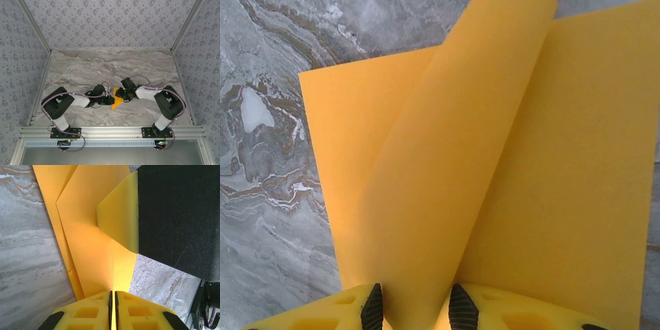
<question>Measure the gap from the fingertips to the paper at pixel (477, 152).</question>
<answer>approx 49 millimetres</answer>
